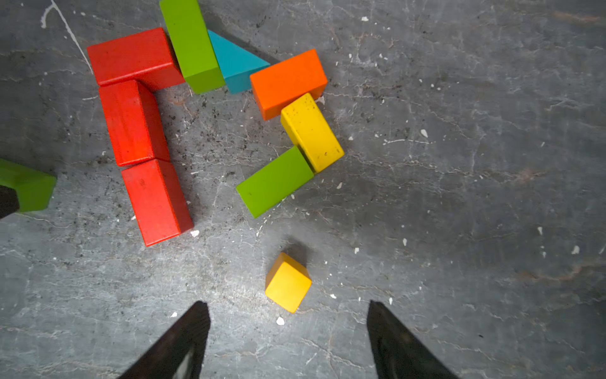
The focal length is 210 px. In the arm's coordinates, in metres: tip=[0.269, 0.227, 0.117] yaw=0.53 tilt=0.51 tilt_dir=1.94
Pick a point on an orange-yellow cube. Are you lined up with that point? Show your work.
Orange-yellow cube: pixel (287, 283)
Spot straight below the gripper: (286, 258)
Offset right in the picture ≈ 0.001 m
Offset up in the picture ≈ -0.017 m
Picture right, in the arm's axes = (cos(yaw), sin(yaw)) = (cos(0.53), sin(0.53)) = (0.863, 0.506)
Picture up, in the arm's axes = (-sin(yaw), cos(yaw)) = (-0.506, 0.863)
Move = offset right * picture right + offset up * picture up = 0.001 * (0.863, 0.506) + (-0.017) * (-0.506, 0.863) = (0.009, -0.014) m
Target = tip + move = (0.269, 0.227) + (0.009, -0.014) = (0.278, 0.213) m
Length of the move = sqrt(0.009^2 + (-0.014)^2) = 0.017 m
Lined up (within 0.02 m)? 0.017 < 0.02, so yes
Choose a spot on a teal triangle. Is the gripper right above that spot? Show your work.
Teal triangle: pixel (234, 64)
Spot straight below the gripper: (286, 258)
Offset right in the picture ≈ -0.044 m
Offset up in the picture ≈ 0.149 m
Picture right, in the arm's axes = (cos(yaw), sin(yaw)) = (cos(0.53), sin(0.53)) = (0.863, 0.506)
Picture up, in the arm's axes = (-sin(yaw), cos(yaw)) = (-0.506, 0.863)
Move = offset right * picture right + offset up * picture up = -0.044 * (0.863, 0.506) + 0.149 * (-0.506, 0.863) = (-0.113, 0.106) m
Target = tip + move = (0.269, 0.227) + (-0.113, 0.106) = (0.156, 0.333) m
Length of the move = sqrt((-0.113)^2 + 0.106^2) = 0.155 m
Lined up (within 0.02 m)? 0.155 >= 0.02, so no
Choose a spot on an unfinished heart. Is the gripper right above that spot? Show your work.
Unfinished heart: pixel (132, 123)
Spot straight below the gripper: (286, 258)
Offset right in the picture ≈ -0.121 m
Offset up in the picture ≈ 0.101 m
Picture right, in the arm's axes = (cos(yaw), sin(yaw)) = (cos(0.53), sin(0.53)) = (0.863, 0.506)
Picture up, in the arm's axes = (-sin(yaw), cos(yaw)) = (-0.506, 0.863)
Move = offset right * picture right + offset up * picture up = -0.121 * (0.863, 0.506) + 0.101 * (-0.506, 0.863) = (-0.156, 0.026) m
Target = tip + move = (0.269, 0.227) + (-0.156, 0.026) = (0.113, 0.253) m
Length of the move = sqrt((-0.156)^2 + 0.026^2) = 0.158 m
Lined up (within 0.02 m)? 0.158 >= 0.02, so no
